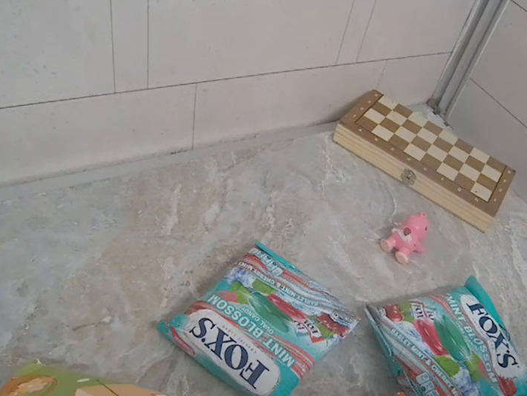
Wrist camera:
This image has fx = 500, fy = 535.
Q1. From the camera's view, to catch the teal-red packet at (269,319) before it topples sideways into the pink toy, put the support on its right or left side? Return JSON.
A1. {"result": "right"}

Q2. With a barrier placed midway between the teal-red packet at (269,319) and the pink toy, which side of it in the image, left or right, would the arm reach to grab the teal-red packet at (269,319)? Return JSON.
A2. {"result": "left"}

